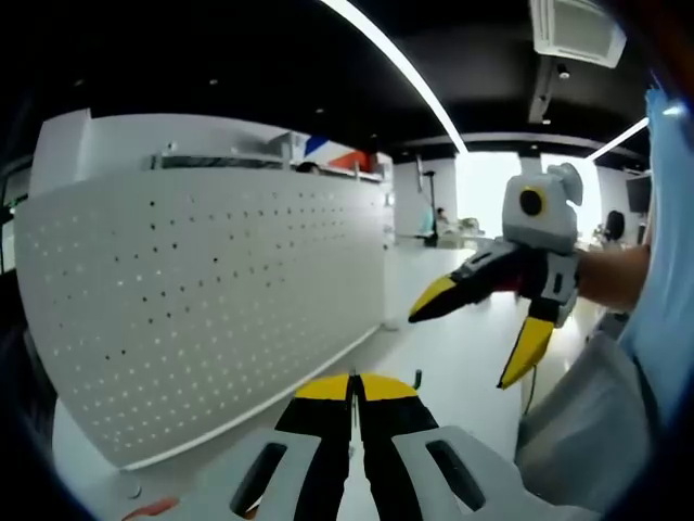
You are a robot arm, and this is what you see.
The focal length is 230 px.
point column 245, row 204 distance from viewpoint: 280 mm
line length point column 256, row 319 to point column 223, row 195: 177 mm
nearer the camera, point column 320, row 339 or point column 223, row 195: Point column 223, row 195
